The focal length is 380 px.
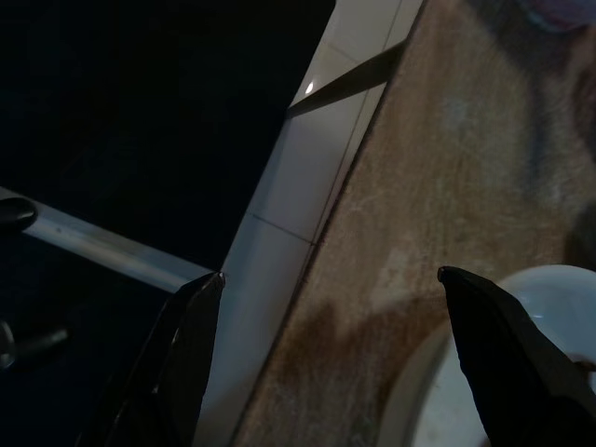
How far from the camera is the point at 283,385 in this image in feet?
0.545

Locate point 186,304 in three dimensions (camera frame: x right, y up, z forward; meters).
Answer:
(-0.026, -0.020, 0.088)

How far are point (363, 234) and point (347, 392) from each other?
0.251 feet

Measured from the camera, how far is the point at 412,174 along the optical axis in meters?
0.213

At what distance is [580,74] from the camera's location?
11.16 inches

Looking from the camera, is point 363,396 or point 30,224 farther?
point 30,224

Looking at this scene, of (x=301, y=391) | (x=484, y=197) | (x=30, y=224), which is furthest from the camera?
(x=30, y=224)

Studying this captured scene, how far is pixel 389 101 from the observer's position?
217 mm

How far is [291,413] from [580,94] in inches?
11.81

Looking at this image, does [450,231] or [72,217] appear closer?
[450,231]

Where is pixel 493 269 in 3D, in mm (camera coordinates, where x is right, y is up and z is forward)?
(114, -30, 221)

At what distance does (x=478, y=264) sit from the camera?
0.218m

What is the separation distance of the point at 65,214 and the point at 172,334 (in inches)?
33.27

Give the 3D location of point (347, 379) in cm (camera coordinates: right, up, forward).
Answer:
(2.3, -7.6, 17.7)

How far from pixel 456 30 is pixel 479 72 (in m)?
0.031

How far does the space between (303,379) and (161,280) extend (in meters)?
0.700

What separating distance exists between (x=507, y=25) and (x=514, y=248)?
6.29 inches

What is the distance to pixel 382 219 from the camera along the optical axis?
20.0cm

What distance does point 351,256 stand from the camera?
0.190 meters

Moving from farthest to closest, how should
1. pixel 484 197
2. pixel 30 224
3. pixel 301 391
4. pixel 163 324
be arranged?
pixel 30 224
pixel 484 197
pixel 301 391
pixel 163 324

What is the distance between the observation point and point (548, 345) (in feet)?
0.240

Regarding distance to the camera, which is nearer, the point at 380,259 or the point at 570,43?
the point at 380,259

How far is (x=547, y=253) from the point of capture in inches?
9.39
